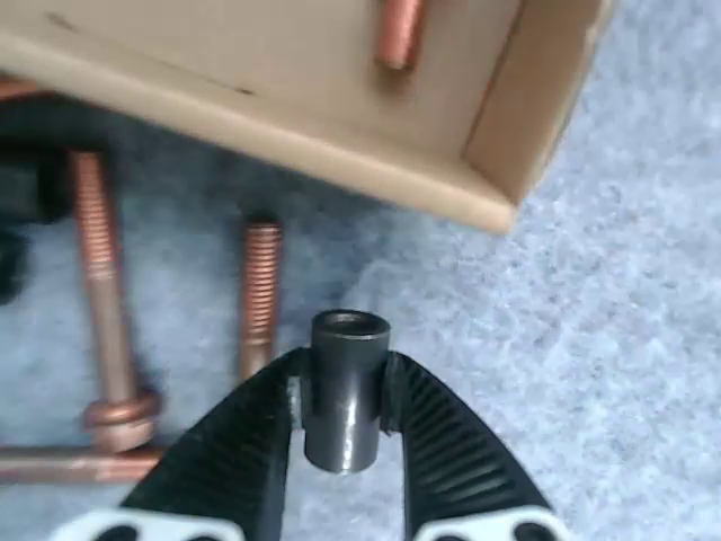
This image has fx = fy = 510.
Between the point at (78, 78) and the upright black sleeve located at (347, 389), which is at greater depth?

The upright black sleeve located at (347, 389)

What depth would a depth sensor at the camera report for the point at (172, 112)?

Roughly 0.070 m

Could you tell me how far apart the upright black sleeve located at (347, 389) and the point at (419, 517) really are?

Roughly 0.036 m

Estimate how far from the lens the point at (578, 265) is.

Roughly 0.131 m

From the camera, how far is the point at (599, 282)?

Roughly 0.133 m

How far back from the lens is the point at (34, 453)?

Roughly 0.139 m

What distance separates the point at (419, 517) from the camera?

Roughly 0.081 m

